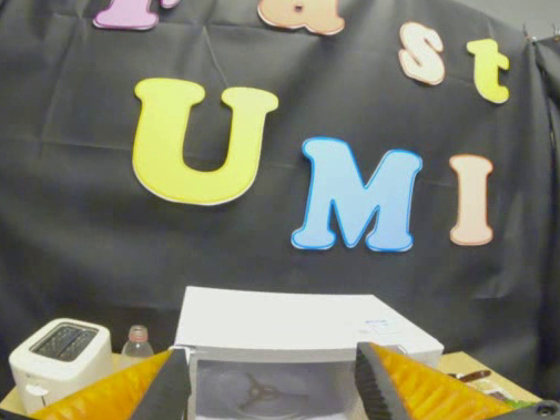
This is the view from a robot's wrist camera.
Would you say the bottle located at (136,340) is behind the toaster located at (59,358), depth-wise, from the camera's view? Write 1 for yes and 0 for no. 1
What's the z-distance of the point at (379,27) from the camera? Reply in plain English. Depth: 102.0 cm.
How far into the scene is the point at (171,306), counting from the camera? Reply in plain English. Maybe 80.1 cm.
Checking: how far is the point at (309,258) from my camera right now? Reply in plain English. Roughly 91.7 cm from the viewpoint.
